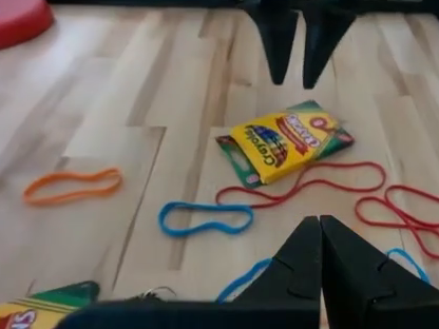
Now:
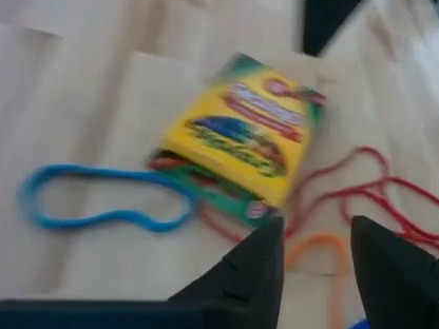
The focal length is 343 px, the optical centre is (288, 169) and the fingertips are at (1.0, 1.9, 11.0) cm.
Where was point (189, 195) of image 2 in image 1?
[249, 211]
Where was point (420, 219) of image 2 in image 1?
[420, 213]
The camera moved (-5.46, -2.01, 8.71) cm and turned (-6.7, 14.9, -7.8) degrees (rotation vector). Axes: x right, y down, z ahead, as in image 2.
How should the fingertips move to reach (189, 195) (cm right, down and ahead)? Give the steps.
Same point in image 1: (249, 211)
Lens distortion: small
Without the rotation = (249, 211) rotated by (6.7, -14.9, 7.8) degrees = (151, 160)
Disparity in x = 151 - 189 = -38 px
Pixels from centre = 151 - 288 = -137 px
Depth = (focal length * move right - pixels from centre * move ahead) / disparity = (343 * (-5.46) - (-137) * 8.71) / (-38) = (-1872.78 - (-1193.27)) / (-38) = -679.51 / (-38) = 17.9 cm
Right of the camera = (x - centre x) * depth / focal length = (189 - 288) * 17.9 / 343 = -5.2 cm
Down from the camera = (y - centre y) * depth / focal length = (195 - 169) * 17.9 / 343 = 1.4 cm
From the fingertips = (right, down, depth) - fingertips = (-5.2, 1.4, 17.9) - (1.0, 1.9, 11.0) = (-6.2, -0.5, 6.9) cm
If I closed now, would that point be between the fingertips? no
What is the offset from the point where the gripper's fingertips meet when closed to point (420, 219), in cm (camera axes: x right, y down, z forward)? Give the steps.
Same point in image 1: (420, 213)
Lens distortion: small
Without the rotation = (420, 213) rotated by (6.7, -14.9, 7.8) degrees = (320, 182)
Disparity in x = 320 - 420 = -100 px
Pixels from centre = 320 - 288 = 32 px
Depth = (focal length * move right - pixels from centre * move ahead) / disparity = (343 * (-5.46) - 32 * 8.71) / (-100) = (-1872.78 - 278.72) / (-100) = -2151.5 / (-100) = 21.5 cm
Right of the camera = (x - centre x) * depth / focal length = (420 - 288) * 21.5 / 343 = 8.3 cm
Down from the camera = (y - centre y) * depth / focal length = (219 - 169) * 21.5 / 343 = 3.1 cm
From the fingertips = (right, down, depth) - fingertips = (8.3, 3.1, 21.5) - (1.0, 1.9, 11.0) = (7.3, 1.2, 10.5) cm
If I closed now, would that point be between the fingertips? no
